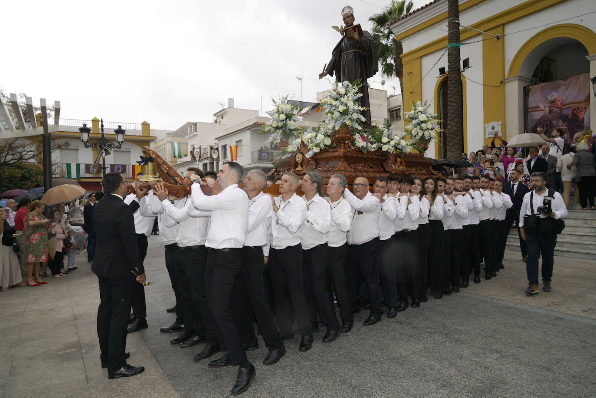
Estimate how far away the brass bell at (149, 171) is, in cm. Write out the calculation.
Opposite edges: (140, 179), (159, 179)
True size ~ 21.1 cm
Size in the image = 159 - 140 = 19 px
Focal length ~ 390 px
Depth = focal length * true size / size in the image = 390 * 21.1 / 19 = 433.1 cm
